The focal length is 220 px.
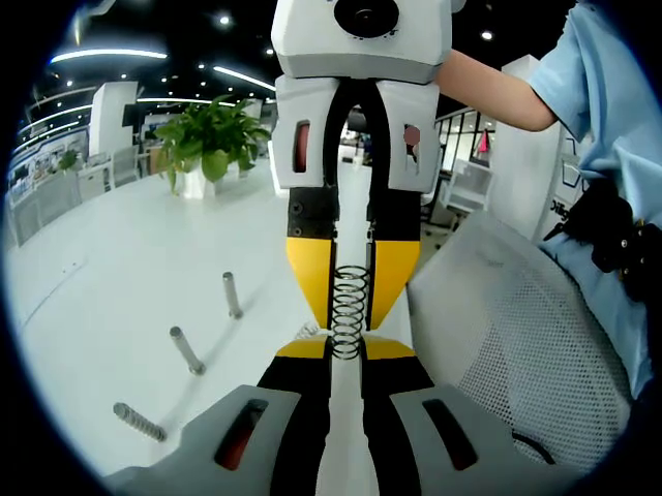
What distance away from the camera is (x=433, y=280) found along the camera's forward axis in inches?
11.12

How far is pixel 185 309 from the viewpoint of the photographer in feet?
0.674

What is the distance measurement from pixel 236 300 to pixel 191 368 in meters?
0.091

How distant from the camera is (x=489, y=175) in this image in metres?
1.722

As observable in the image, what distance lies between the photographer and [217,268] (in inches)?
11.36

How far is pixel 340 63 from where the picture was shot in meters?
0.073

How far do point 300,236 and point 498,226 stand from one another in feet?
0.788

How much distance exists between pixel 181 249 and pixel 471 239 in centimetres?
45.2

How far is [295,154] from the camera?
9.2 centimetres

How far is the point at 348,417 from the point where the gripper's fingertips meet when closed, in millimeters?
92

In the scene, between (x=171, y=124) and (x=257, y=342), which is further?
(x=171, y=124)

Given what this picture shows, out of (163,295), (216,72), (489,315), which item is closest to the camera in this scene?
(489,315)

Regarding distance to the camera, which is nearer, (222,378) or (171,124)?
(222,378)

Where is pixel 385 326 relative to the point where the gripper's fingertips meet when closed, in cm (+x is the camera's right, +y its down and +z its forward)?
(5.0, 4.2, 12.8)

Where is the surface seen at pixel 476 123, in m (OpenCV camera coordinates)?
(2.858, -2.475, 3.457)

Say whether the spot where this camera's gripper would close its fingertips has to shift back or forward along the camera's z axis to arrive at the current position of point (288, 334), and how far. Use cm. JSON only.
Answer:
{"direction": "forward", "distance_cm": 9.8}

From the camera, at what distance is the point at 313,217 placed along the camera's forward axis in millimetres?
94

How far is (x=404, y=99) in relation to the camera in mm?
85

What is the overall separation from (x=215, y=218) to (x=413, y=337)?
0.453m

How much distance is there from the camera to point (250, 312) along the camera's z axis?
230 millimetres

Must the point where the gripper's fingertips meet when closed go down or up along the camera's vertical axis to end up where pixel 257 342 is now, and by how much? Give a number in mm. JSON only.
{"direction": "down", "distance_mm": 45}

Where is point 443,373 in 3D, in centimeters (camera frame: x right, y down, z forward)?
(11.0, 14.2, 18.4)

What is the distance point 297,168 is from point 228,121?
0.511 meters

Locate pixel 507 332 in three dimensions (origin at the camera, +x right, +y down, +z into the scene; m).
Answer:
(0.165, 0.090, 0.156)

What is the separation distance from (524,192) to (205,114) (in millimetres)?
2158

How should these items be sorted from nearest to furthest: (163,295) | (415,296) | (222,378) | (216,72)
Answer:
1. (222,378)
2. (163,295)
3. (415,296)
4. (216,72)
